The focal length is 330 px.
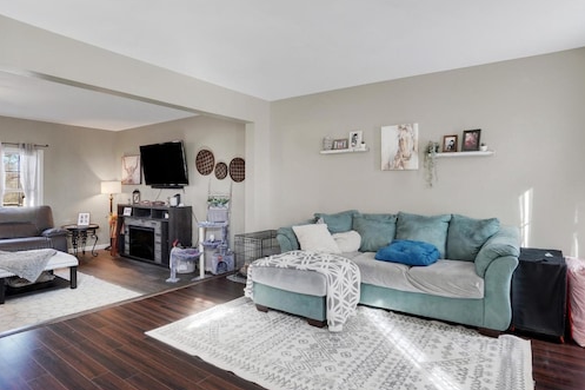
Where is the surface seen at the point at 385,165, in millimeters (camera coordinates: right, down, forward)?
(1182, -381, 4298)

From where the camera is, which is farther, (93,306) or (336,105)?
(336,105)

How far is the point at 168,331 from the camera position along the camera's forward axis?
2.98 meters

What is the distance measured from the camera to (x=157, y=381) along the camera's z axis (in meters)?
2.25

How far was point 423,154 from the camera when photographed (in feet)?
13.4

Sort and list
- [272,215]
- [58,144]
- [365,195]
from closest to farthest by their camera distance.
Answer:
[365,195] → [272,215] → [58,144]

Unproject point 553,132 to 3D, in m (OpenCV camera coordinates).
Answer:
(2.60, -0.63, 3.40)

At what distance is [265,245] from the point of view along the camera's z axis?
502 cm

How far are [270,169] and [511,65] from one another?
11.0 feet

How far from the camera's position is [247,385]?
87.1 inches

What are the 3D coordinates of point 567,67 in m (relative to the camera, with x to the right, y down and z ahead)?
(2.68, -1.24, 3.31)

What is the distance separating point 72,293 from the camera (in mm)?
4113

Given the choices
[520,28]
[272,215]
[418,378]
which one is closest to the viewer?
[418,378]

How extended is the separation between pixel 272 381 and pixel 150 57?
3156 millimetres

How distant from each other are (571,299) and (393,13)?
2.77 meters

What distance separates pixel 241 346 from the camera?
2697 mm

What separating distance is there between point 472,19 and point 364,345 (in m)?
2.77

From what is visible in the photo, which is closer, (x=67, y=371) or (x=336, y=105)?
(x=67, y=371)

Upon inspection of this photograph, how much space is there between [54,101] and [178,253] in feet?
9.70

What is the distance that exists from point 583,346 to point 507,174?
1.65 m

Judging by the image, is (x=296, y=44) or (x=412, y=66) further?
(x=412, y=66)

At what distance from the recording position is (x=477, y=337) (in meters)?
2.89

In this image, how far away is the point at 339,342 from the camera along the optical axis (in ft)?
9.16
